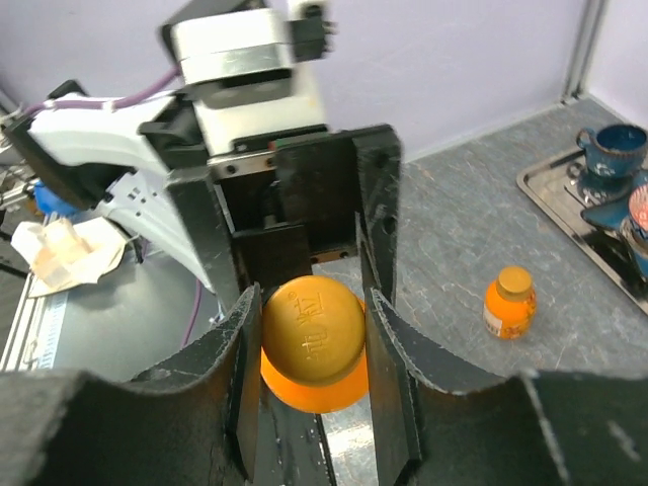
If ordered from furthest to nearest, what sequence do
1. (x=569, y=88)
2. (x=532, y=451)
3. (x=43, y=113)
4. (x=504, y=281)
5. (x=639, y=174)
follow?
(x=569, y=88) > (x=639, y=174) > (x=504, y=281) > (x=43, y=113) > (x=532, y=451)

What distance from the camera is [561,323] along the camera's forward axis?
1.826ft

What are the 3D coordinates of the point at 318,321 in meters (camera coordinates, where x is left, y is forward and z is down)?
(0.001, 0.143, 0.028)

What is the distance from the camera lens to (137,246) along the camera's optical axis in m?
0.859

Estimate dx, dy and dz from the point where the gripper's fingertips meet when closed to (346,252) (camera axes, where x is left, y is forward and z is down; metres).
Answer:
(-0.018, 0.107, -0.015)

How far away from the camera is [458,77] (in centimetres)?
79.4

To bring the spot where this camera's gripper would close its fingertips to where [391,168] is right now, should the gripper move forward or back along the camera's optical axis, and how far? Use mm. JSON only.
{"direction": "forward", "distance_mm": 41}

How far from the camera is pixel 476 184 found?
0.751 m

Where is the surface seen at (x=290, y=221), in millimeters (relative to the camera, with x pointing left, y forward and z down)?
(18, 218, -12)

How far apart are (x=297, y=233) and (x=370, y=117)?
0.651m

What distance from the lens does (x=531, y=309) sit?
0.512 m

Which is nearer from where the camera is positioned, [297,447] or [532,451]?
[532,451]

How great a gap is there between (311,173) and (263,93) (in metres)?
0.044

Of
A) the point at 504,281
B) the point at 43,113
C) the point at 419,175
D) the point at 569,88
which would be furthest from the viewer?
the point at 569,88

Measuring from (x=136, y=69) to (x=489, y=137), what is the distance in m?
0.679

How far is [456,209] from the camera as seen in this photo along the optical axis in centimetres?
72.8

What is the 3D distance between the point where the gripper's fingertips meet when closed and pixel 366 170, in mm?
71

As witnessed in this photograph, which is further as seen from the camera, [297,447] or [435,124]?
[435,124]

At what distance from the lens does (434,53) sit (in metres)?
0.744

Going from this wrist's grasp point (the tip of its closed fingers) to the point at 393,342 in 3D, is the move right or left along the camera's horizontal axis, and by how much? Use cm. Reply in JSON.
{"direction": "right", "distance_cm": 1.9}

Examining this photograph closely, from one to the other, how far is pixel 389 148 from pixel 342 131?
0.025 metres

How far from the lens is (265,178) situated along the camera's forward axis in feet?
0.712

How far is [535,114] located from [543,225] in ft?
0.993

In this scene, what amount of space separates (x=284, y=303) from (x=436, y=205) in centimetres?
64.8

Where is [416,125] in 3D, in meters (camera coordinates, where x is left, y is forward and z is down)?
(-0.205, 0.855, -0.257)

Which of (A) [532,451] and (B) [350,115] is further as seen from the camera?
(B) [350,115]

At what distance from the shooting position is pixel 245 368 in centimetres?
9.7
